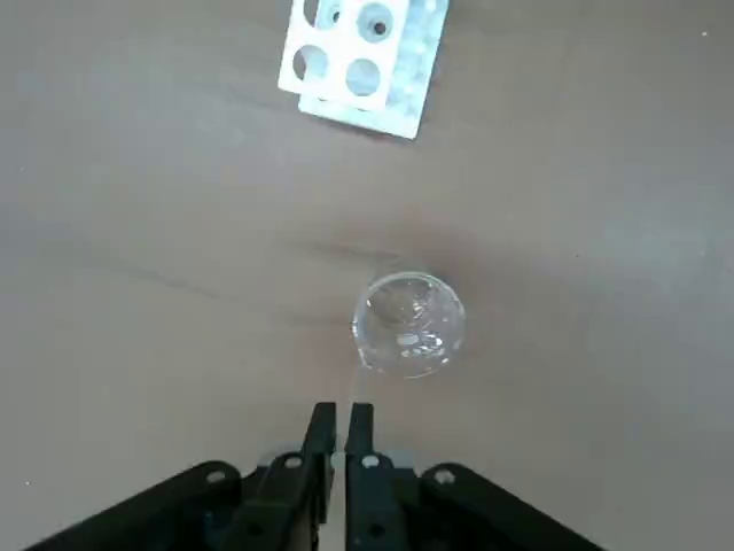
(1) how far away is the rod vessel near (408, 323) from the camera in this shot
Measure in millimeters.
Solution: 415 millimeters
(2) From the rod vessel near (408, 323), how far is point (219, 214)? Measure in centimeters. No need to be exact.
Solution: 20 centimeters
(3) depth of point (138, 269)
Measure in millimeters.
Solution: 405 millimeters
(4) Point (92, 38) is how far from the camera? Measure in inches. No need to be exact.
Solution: 14 inches
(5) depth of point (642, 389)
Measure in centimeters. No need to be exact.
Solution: 43 centimeters
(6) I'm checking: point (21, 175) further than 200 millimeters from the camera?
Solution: Yes
